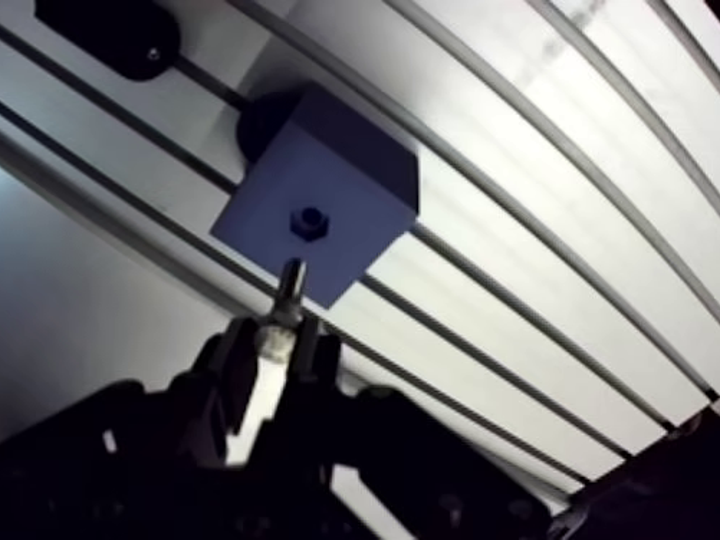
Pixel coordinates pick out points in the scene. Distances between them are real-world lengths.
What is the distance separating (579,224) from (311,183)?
0.579 ft

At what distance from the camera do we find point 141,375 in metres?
0.42

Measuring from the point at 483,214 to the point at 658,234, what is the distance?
12.5cm

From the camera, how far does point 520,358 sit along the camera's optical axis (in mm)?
390

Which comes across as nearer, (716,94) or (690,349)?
(716,94)

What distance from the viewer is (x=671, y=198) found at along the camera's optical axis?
12.09 inches

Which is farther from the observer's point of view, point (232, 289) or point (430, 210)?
point (232, 289)

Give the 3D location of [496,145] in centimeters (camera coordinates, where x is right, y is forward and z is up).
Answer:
(7.8, 30.3, 7.1)

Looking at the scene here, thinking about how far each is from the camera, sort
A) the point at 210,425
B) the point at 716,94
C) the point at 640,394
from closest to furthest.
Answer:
the point at 210,425, the point at 716,94, the point at 640,394

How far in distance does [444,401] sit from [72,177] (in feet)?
1.07

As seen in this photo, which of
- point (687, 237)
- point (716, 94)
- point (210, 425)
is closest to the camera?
point (210, 425)

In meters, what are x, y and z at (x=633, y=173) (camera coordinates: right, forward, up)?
(0.165, 0.301, 0.060)

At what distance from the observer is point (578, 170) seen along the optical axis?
30.7cm

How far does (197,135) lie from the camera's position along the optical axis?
12.38 inches

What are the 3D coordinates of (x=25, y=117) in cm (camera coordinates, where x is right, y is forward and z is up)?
(-22.6, 31.2, 10.4)

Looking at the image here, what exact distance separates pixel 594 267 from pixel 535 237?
1.92 inches

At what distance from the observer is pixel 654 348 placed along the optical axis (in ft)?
1.23

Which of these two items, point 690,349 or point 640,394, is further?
point 640,394

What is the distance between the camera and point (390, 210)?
25.5 centimetres

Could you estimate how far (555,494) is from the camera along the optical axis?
0.48 m

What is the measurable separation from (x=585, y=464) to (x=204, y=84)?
445mm

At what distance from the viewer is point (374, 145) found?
27.7 centimetres

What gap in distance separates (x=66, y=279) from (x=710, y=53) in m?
0.46
